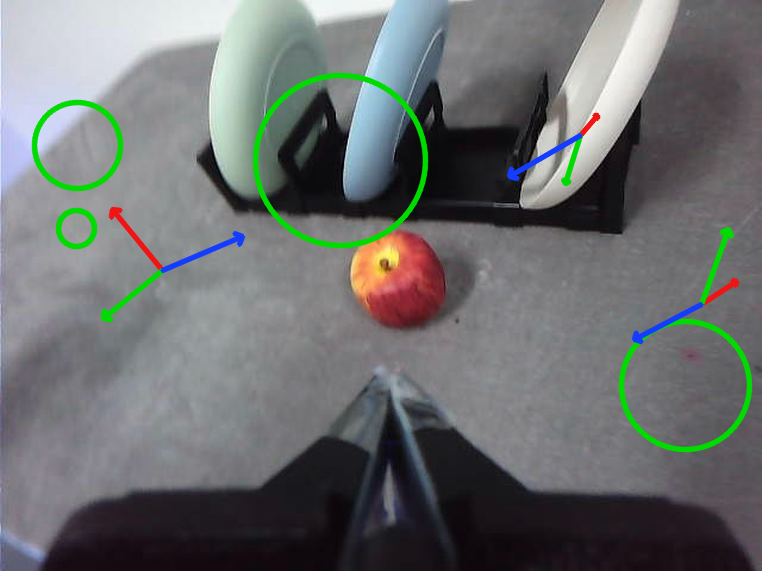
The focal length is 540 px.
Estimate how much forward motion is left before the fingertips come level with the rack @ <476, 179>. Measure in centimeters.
39.0

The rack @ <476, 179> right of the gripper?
Yep

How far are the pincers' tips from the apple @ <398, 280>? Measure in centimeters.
25.4

